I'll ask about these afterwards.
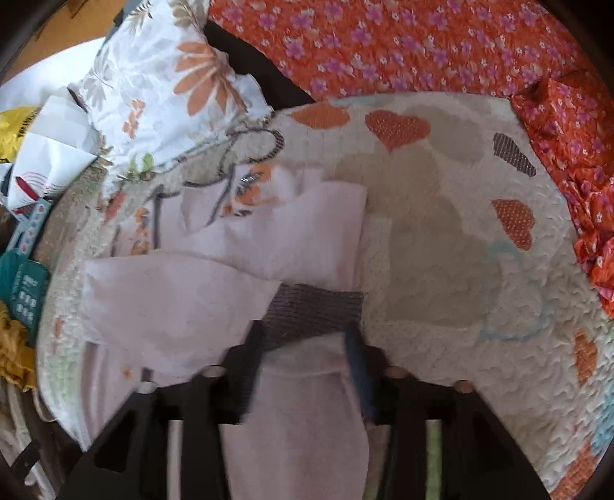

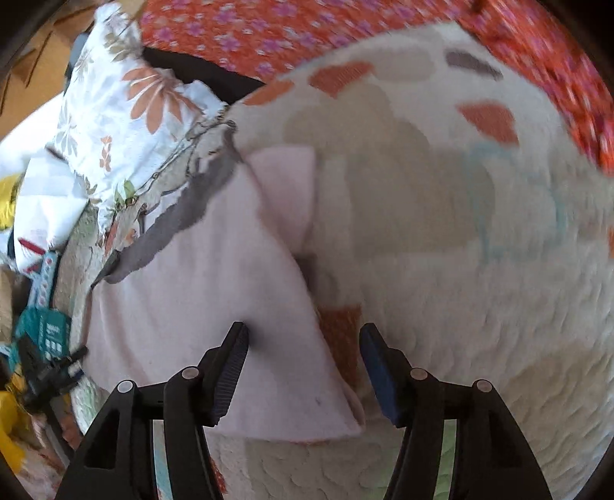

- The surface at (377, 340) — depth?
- 0.095 meters
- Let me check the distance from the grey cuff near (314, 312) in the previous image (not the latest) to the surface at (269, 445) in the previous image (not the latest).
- 0.108 meters
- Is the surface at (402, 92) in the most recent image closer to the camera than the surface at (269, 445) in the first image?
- no
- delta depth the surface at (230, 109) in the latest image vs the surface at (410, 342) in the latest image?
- 0.193 meters
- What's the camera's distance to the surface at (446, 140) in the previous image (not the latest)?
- 0.220 meters
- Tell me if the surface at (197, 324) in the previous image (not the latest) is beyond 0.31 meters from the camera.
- no
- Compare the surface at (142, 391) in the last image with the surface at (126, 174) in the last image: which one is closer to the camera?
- the surface at (142, 391) in the last image
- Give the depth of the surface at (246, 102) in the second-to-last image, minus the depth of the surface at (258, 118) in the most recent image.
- 0.070 meters
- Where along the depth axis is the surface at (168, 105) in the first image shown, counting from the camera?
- 0.274 meters
